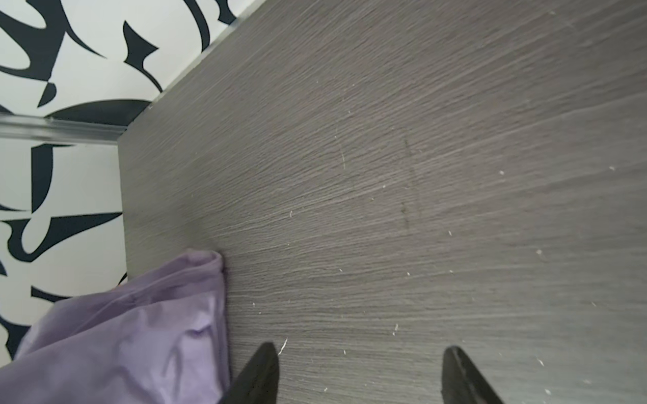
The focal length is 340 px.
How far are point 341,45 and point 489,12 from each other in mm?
126

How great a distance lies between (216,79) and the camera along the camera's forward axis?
422 mm

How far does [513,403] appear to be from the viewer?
201 mm

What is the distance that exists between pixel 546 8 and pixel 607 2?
28 millimetres

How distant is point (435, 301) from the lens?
233mm

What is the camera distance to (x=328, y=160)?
300 mm

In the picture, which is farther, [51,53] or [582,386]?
[51,53]

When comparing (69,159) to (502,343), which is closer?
(502,343)

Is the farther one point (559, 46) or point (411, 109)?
point (411, 109)

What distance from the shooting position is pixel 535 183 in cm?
18.3

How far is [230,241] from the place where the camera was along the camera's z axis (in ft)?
1.367

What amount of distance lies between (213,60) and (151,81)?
188mm

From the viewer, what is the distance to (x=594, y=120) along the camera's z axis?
0.527ft

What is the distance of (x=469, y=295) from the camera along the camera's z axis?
0.707ft

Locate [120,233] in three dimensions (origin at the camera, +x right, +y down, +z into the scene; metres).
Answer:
(-0.394, 0.054, 0.735)

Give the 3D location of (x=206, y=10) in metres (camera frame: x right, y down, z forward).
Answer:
(-0.139, -0.216, 0.411)

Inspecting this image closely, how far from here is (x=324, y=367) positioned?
1.027ft

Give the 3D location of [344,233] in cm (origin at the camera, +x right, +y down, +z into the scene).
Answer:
(1.9, 2.4, 29.0)

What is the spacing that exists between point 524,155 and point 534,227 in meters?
0.039

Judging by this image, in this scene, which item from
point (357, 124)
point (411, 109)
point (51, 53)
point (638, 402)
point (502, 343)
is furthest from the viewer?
point (51, 53)

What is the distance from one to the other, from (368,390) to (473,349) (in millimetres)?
99

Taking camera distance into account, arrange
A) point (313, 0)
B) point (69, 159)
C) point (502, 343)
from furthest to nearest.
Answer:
point (69, 159) → point (313, 0) → point (502, 343)

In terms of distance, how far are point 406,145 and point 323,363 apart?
19.2 cm
